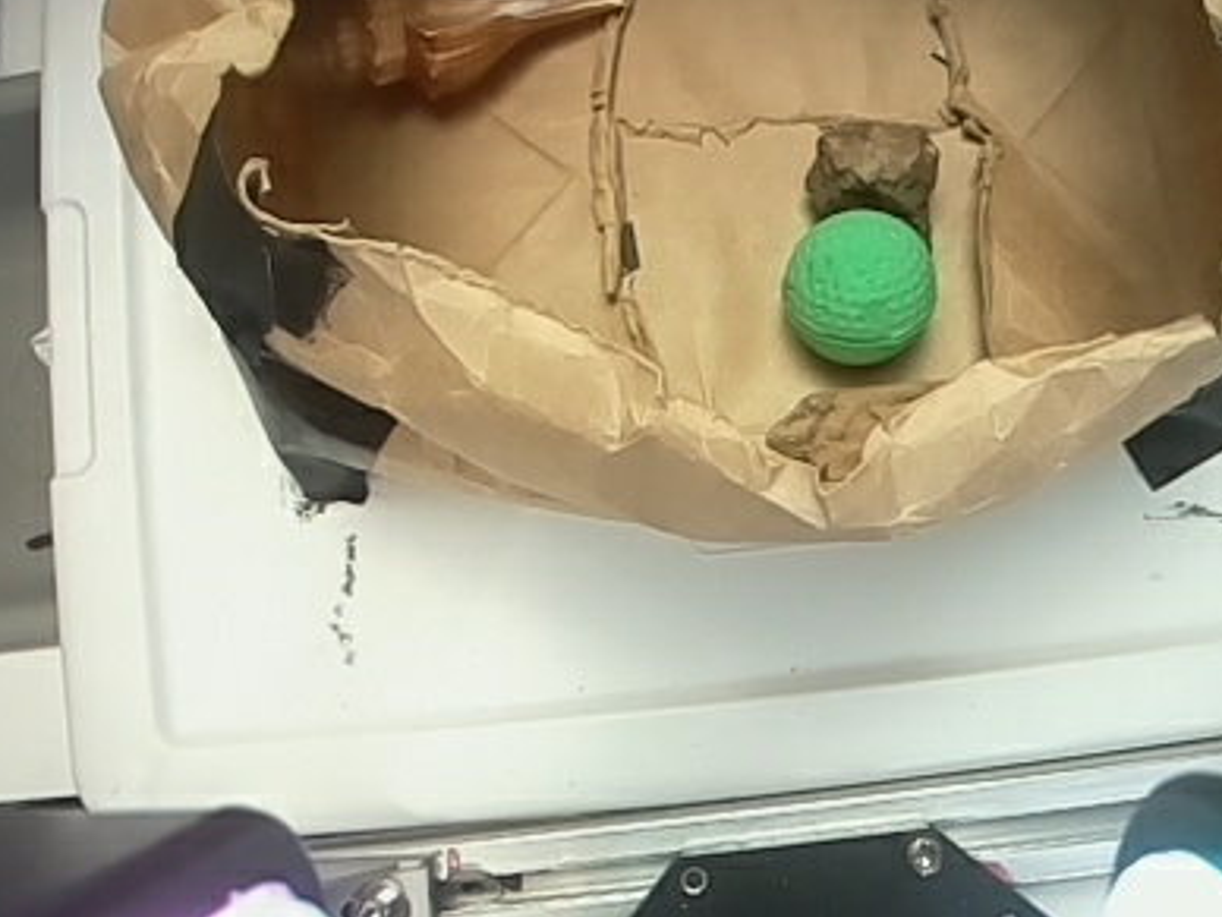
> Is the green ball seen at <858, 288>'s width bigger than 0.062 metres?
no
> Find the depth of the brown rock seen at <870, 168>.
0.280 metres
> Depth of the white tray seen at <773, 619> from the viewer?
0.296 metres
> what is distance between the brown rock seen at <870, 168> and the green ball seen at <858, 288>
0.038 metres
> Let me know the depth of the green ball seen at <858, 288>.
0.267 metres
